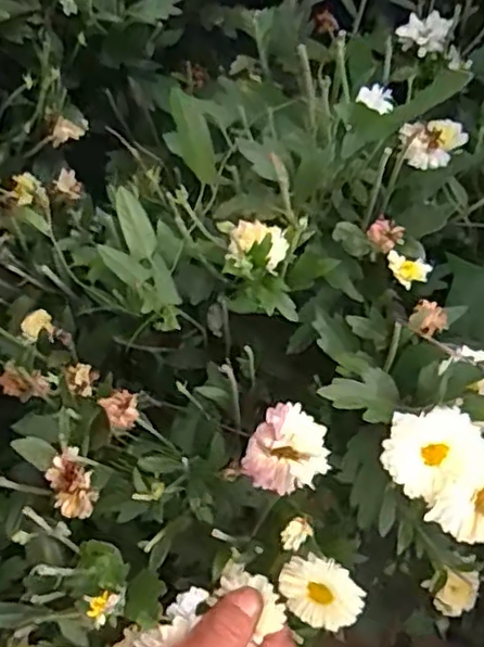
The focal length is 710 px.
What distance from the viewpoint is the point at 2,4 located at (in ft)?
1.334

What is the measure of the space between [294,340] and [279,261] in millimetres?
83

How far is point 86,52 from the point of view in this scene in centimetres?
49.0

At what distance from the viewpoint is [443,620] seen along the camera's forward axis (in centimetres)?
39.6

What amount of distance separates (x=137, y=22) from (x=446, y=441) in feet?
1.120

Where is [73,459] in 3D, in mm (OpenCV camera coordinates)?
(-83, 67, 341)

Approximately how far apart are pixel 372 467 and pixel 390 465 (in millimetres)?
68

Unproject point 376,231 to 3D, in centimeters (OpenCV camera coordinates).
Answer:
(6.4, -4.3, 34.2)

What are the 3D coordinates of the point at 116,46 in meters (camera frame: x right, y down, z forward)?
(-0.086, -0.188, 0.486)

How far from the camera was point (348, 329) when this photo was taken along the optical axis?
37.6 centimetres

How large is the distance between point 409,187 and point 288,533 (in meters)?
0.205

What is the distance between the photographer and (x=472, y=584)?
0.392 meters

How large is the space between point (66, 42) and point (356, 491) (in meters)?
0.343

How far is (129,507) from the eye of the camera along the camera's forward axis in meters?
0.368

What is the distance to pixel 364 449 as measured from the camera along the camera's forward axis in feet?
1.236

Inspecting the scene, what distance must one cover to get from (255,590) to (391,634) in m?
0.414

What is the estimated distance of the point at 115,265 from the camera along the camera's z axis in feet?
1.214

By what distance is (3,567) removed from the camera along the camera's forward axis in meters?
0.380
